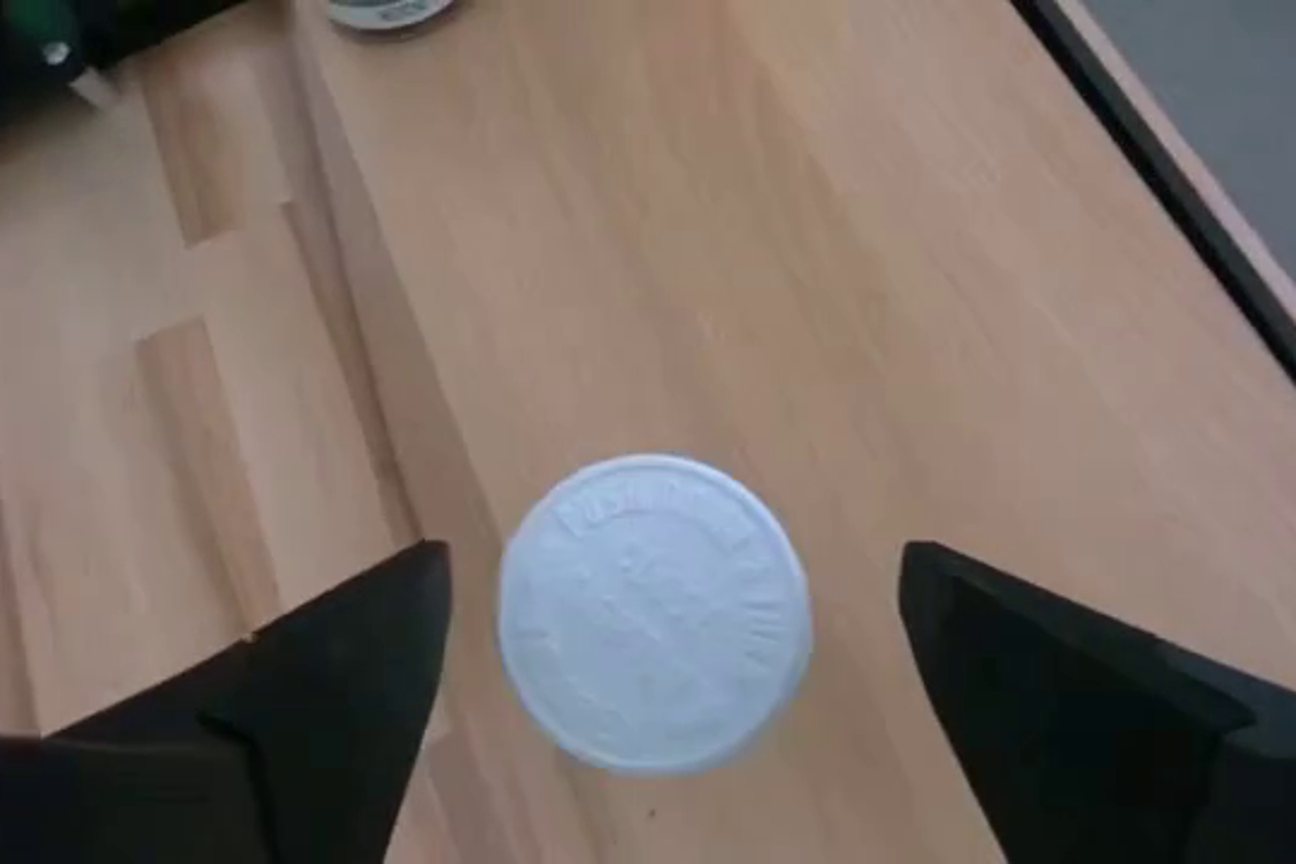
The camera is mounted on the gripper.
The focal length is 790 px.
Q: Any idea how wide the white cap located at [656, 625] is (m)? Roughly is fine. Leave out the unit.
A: 0.04
